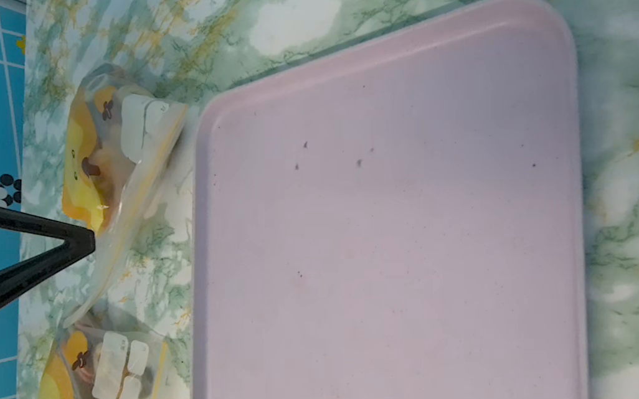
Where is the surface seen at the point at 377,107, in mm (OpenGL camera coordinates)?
(34, 48, -239)

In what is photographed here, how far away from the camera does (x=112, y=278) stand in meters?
0.42

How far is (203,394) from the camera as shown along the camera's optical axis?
0.32m

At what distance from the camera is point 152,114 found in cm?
35.8

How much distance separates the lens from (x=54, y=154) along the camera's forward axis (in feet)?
1.80

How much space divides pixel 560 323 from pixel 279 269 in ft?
0.55

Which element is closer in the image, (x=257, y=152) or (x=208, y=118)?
(x=257, y=152)

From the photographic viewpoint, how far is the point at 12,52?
2.307 feet

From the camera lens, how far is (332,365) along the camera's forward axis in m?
0.24

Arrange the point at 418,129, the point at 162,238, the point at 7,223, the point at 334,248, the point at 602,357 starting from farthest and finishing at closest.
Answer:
the point at 162,238 → the point at 7,223 → the point at 334,248 → the point at 418,129 → the point at 602,357

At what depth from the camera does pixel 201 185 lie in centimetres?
33.5

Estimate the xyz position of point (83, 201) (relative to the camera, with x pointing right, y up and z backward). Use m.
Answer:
(-0.219, -0.003, -0.406)

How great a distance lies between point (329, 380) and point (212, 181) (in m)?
0.17

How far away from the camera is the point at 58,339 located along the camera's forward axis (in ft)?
1.39

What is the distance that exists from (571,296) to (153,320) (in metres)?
0.33

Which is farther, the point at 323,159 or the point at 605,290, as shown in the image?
the point at 323,159

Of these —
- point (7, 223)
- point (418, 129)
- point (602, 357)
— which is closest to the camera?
point (602, 357)

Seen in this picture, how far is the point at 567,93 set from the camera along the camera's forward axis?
0.582ft

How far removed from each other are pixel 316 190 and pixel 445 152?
0.09 metres

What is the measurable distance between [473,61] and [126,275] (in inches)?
13.80

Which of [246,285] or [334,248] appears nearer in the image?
[334,248]

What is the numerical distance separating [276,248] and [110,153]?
0.20 meters

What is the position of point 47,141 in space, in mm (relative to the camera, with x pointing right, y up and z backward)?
(-345, 67, -564)
